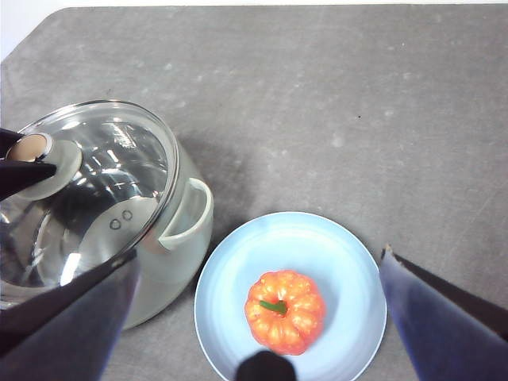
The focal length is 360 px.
<question>As a diptych made by cutting this image in two, which panel omits the lid at <113, 152>, right or left?</question>
<answer>right</answer>
<question>If I widen the canvas only on the side opposite where the lid at <113, 152> lies relative to the gripper, do I extend the right or left edge?</question>
<answer>right</answer>
